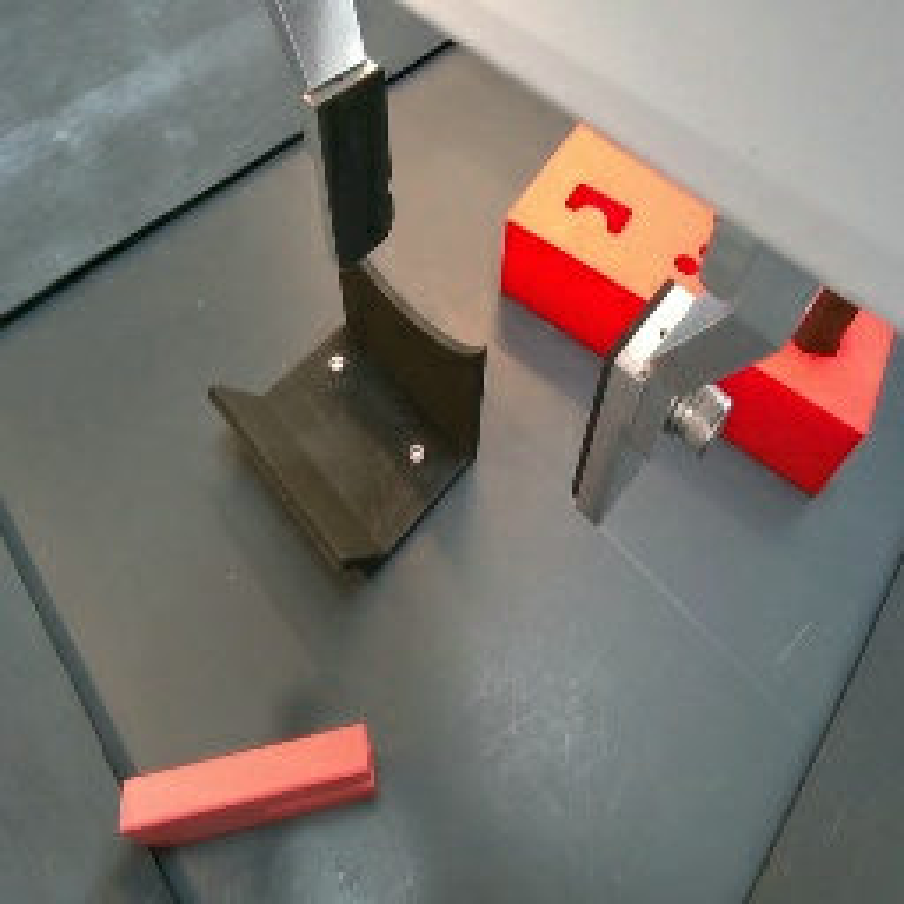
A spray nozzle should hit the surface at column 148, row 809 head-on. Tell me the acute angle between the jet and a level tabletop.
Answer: around 88 degrees
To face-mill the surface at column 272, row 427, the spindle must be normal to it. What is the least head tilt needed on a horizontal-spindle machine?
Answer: around 41 degrees
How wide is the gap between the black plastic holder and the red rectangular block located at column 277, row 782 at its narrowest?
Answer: around 6 centimetres
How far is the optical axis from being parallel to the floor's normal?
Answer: around 35 degrees
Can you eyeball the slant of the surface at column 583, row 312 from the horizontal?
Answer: around 89 degrees
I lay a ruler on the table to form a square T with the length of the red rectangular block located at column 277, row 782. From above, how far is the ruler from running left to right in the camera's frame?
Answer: around 76 degrees
